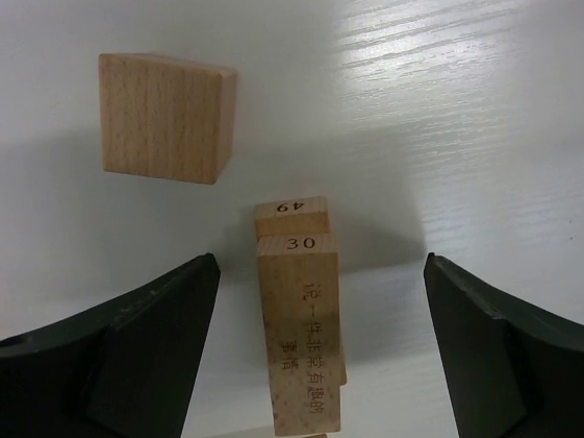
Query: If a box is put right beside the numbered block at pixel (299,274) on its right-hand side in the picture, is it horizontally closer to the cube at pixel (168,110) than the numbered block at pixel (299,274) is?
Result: no
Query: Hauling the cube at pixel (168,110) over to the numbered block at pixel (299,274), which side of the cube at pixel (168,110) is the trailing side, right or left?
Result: left
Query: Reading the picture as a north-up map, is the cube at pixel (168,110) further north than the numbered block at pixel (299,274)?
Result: yes
